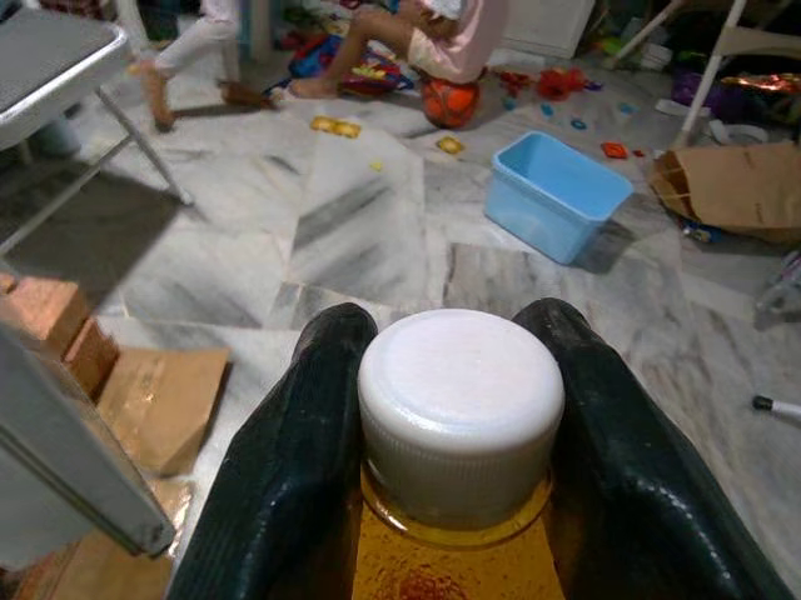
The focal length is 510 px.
Can the hand, opened 5 cm, get around the white cap located at (463, 393)?
Answer: Yes.
